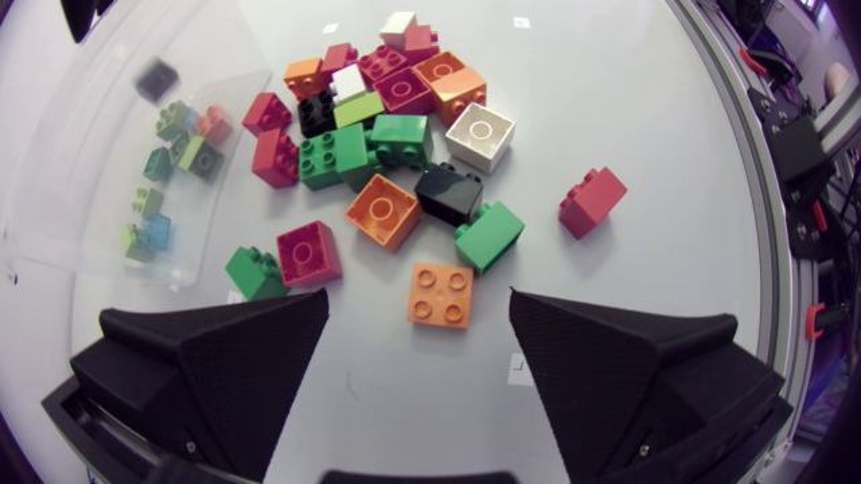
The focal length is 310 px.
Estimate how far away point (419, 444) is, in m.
0.143
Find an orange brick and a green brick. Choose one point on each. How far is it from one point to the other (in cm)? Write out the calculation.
Orange brick: pixel (440, 288), depth: about 15.3 cm
Green brick: pixel (486, 239), depth: about 14.4 cm
Offset across the image: about 3.3 cm
Depth offset = 15.3 - 14.4 = 0.9 cm
Total distance = sqrt(offset across the image^2 + depth offset^2) = sqrt(3.3^2 + 0.9^2) = 3.4 cm
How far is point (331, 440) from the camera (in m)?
0.150
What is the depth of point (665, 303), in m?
0.141
